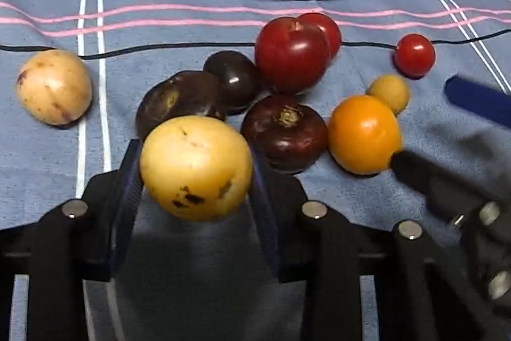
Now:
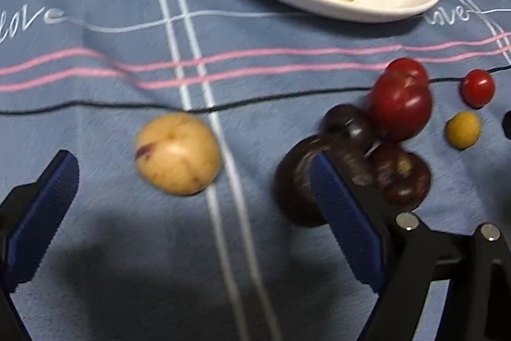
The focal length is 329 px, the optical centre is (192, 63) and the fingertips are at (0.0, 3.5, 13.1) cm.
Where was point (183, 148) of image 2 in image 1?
[48, 74]
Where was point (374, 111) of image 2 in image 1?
[258, 60]
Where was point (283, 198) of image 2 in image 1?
[140, 135]
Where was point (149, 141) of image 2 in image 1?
[25, 69]
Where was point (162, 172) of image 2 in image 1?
[30, 97]
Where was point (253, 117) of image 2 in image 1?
[137, 64]
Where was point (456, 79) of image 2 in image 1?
[389, 46]
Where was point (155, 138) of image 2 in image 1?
[29, 66]
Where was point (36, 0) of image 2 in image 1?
out of view
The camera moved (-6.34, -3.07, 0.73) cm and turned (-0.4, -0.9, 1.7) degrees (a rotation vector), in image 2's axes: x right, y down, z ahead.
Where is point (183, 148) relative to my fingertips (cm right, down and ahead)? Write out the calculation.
In image 1: (48, 74)
Lens distortion: too large to triangulate
Estimated depth ≈ 14.1 cm
Right of the camera = (x - centre x) * depth / focal length = (183 - 192) * 14.1 / 329 = -0.4 cm
Down from the camera = (y - centre y) * depth / focal length = (148 - 63) * 14.1 / 329 = 3.6 cm
From the fingertips = (right, down, depth) - fingertips = (-0.4, 3.6, 14.1) - (0.0, 3.5, 13.1) = (-0.4, 0.1, 1.0) cm
If I closed now, would that point be between the fingertips? maybe
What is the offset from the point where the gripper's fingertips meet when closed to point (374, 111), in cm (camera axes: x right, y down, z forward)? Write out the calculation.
In image 1: (258, 60)
Lens distortion: too large to triangulate
Estimated depth ≈ 15.6 cm
Right of the camera ≈ 9.8 cm
Down from the camera ≈ 2.6 cm
From the fingertips = (right, down, depth) - fingertips = (9.8, 2.6, 15.6) - (0.0, 3.5, 13.1) = (9.8, -0.9, 2.5) cm
If I closed now, would that point be between the fingertips? no
